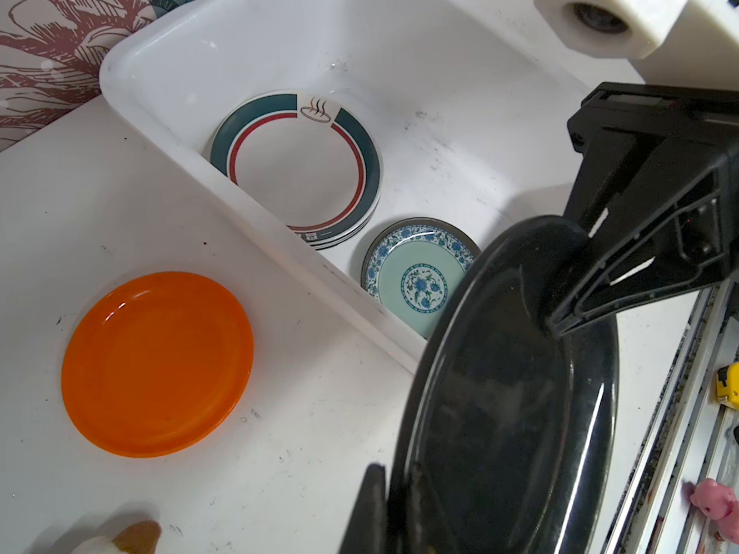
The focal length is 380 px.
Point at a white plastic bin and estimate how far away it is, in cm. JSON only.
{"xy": [342, 21], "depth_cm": 45.3}
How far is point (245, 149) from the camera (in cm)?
40.8
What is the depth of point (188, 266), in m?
0.384
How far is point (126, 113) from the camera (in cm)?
26.6
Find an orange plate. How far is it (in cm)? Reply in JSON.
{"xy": [157, 362], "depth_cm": 34.3}
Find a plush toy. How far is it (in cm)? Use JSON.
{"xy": [713, 498], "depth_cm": 39.0}
